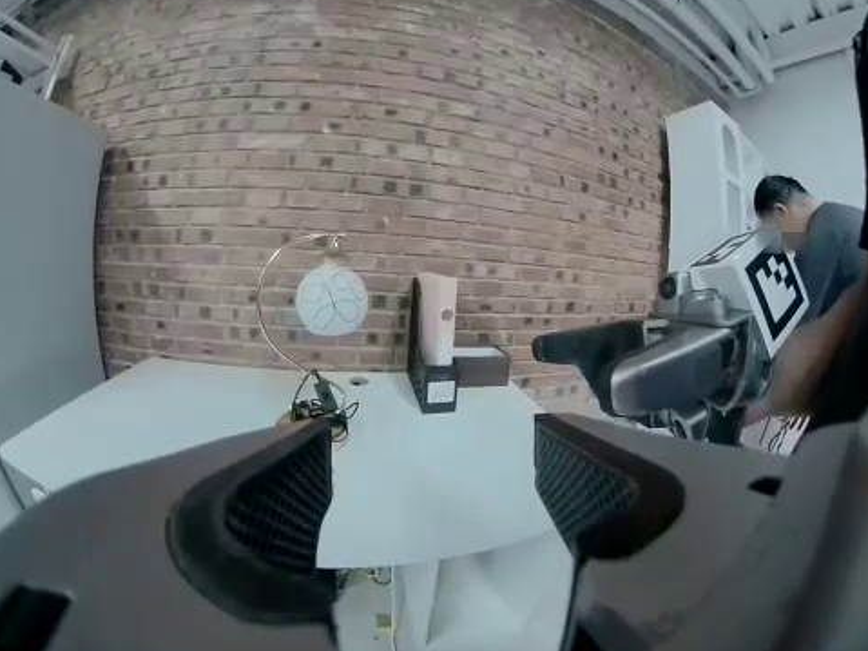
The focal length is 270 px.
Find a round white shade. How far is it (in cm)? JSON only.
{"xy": [330, 292], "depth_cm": 43.5}
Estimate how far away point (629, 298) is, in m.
1.049
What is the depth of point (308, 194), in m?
0.739
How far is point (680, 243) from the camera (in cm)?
94.5
